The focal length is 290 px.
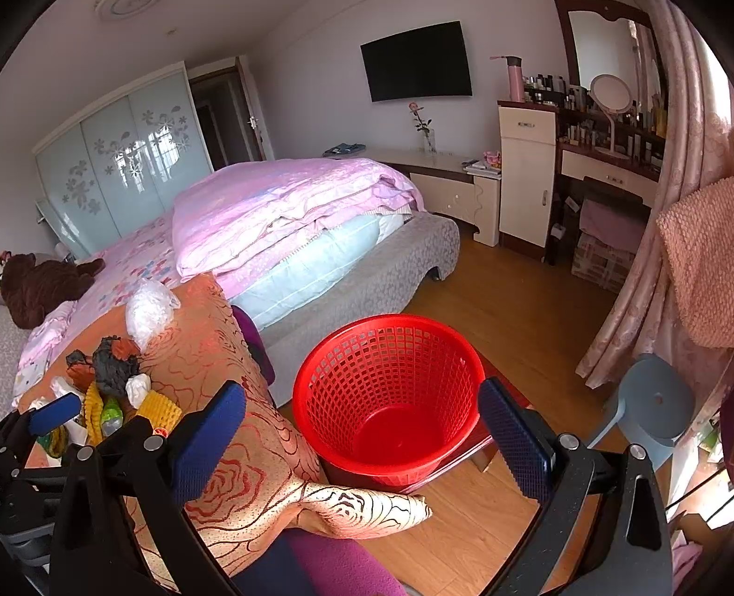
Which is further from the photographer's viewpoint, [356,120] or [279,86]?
[279,86]

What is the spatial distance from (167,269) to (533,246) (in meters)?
1.646

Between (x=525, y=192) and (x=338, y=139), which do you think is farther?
(x=338, y=139)

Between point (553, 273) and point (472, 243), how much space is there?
0.489 m

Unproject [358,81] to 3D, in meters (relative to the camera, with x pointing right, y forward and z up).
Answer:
(-0.061, 1.931, 1.839)

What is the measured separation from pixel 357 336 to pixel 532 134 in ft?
3.958

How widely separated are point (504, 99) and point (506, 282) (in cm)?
108.5

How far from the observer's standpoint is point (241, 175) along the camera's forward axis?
1.372 metres

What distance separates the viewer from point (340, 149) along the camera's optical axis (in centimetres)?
230.3

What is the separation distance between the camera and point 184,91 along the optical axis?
2.263 metres

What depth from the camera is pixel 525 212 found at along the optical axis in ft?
4.012

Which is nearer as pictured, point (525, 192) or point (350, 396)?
point (350, 396)

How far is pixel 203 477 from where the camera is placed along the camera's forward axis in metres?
0.065

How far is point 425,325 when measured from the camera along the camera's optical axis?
0.350m

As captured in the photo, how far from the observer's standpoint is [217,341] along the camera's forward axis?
0.316 meters

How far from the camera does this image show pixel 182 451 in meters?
0.059

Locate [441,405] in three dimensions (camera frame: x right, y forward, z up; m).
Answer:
(0.109, 0.392, -0.158)

